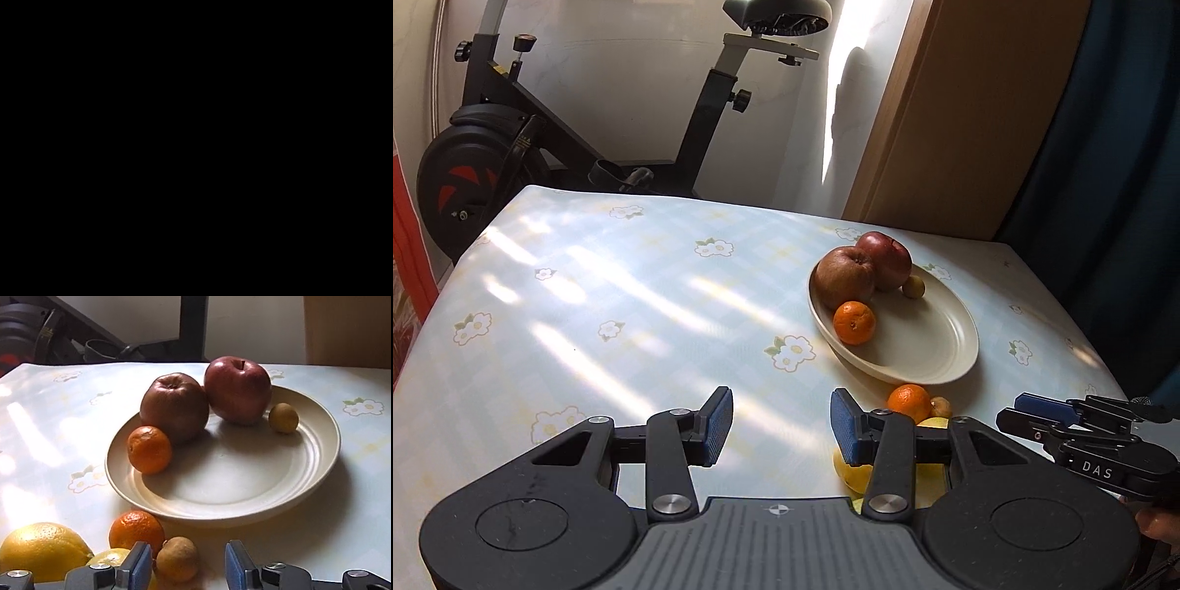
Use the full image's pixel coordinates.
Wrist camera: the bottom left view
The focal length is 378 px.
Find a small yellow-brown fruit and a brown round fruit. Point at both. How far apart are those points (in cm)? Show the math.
Small yellow-brown fruit: at (284, 417), depth ≈ 32.7 cm
Brown round fruit: at (177, 559), depth ≈ 22.5 cm
Offset in the image plane ≈ 13.5 cm
Depth offset = 32.7 − 22.5 = 10.2 cm
Straight-line distance = √(offset in the image plane² + depth offset²) = √(13.5² + 10.2²) = 16.9 cm
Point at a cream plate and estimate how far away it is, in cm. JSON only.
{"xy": [311, 461], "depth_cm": 29.3}
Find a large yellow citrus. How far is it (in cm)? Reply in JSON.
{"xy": [40, 550], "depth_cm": 20.9}
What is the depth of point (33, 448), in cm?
40.4
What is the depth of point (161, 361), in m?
0.93
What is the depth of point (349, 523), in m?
0.25
